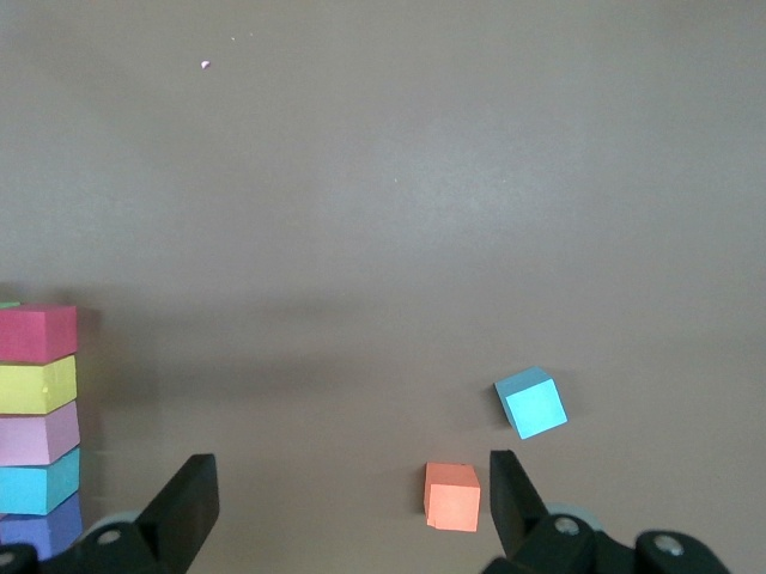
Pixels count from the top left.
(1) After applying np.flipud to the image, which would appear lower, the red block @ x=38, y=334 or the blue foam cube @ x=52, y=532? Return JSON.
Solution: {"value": "the red block"}
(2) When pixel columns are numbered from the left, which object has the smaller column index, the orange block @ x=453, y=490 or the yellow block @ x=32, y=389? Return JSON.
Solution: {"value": "the yellow block"}
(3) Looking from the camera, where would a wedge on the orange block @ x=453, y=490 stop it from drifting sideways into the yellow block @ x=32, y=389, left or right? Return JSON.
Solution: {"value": "left"}
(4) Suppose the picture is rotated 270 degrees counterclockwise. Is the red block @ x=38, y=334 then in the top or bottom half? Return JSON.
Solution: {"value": "top"}
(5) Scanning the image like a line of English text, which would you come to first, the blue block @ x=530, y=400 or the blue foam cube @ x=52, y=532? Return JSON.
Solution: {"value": "the blue foam cube"}
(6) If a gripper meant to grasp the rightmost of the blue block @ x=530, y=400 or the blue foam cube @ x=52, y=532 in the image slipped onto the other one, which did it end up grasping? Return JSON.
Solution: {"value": "the blue foam cube"}
